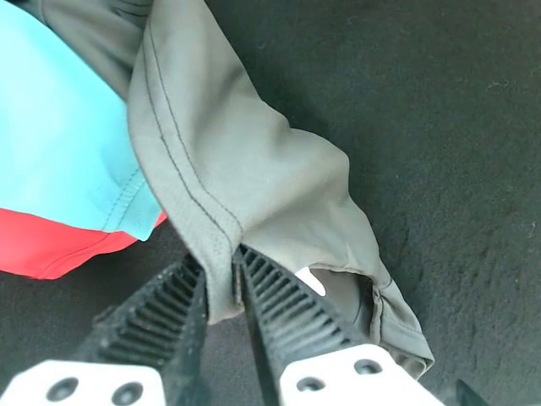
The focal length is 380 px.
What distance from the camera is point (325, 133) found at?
0.31 m

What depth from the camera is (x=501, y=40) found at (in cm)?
29.3

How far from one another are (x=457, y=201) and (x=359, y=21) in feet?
0.53

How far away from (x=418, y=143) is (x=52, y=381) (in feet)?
0.94

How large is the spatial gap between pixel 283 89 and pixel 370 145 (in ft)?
0.28

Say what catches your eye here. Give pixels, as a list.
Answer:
- grey shirt [246,185]
- red shirt [59,255]
- teal shirt [59,151]

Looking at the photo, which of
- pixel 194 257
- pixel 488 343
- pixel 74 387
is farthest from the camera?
pixel 488 343

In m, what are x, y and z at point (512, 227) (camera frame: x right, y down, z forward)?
(0.179, 0.017, 0.283)

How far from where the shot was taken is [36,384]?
0.222ft

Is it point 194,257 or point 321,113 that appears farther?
point 321,113

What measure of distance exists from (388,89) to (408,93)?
0.052 feet

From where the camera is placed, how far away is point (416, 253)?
0.965ft

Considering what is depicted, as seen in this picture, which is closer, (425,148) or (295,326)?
(295,326)

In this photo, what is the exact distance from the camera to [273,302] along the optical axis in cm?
9.5

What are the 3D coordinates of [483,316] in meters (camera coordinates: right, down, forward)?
(0.159, 0.084, 0.285)

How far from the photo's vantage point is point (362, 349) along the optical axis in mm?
79

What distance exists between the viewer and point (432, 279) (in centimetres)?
29.1

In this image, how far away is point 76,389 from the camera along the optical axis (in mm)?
67
